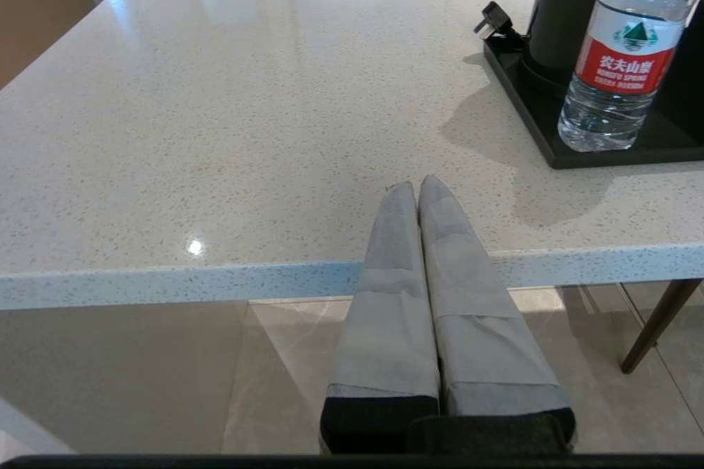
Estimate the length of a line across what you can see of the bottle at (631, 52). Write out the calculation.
Physical span ~ 6.3 cm
Edges: (586, 33), (669, 68)
Span in pixels = sqrt((669 - 586)**2 + (68 - 33)**2) = 90 px
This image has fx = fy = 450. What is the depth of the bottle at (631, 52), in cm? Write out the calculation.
Distance = focal length * physical span / span in pixels = 450 * 6.3 / 90 = 31.5 cm
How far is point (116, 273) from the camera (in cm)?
29.9
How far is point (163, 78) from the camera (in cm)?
47.3
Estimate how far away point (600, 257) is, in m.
0.300
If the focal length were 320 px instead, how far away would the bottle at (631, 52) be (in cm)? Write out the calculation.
Distance = focal length * physical span / span in pixels = 320 * 6.3 / 90 = 22.4 cm
